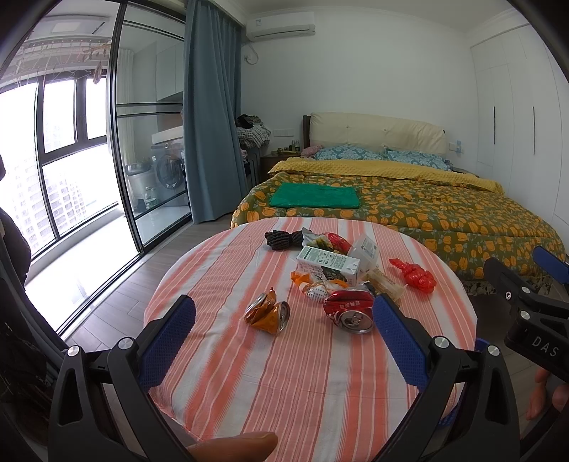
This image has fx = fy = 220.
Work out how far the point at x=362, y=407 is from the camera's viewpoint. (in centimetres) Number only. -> 19.1
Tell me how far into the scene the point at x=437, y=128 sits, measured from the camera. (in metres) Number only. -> 1.843
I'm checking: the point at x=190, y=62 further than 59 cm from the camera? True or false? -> true
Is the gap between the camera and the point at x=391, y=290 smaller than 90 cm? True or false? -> true
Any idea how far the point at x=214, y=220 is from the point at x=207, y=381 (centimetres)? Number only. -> 190.6
